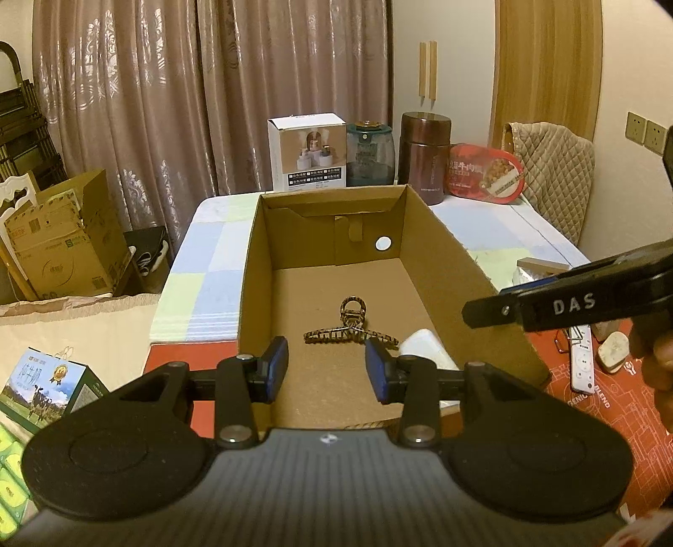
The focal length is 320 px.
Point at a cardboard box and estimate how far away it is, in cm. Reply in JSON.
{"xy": [300, 141], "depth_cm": 55.4}
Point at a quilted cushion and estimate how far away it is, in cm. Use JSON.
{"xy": [557, 160], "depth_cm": 71.7}
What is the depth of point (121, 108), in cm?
108.0
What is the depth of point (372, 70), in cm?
123.1
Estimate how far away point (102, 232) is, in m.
0.910
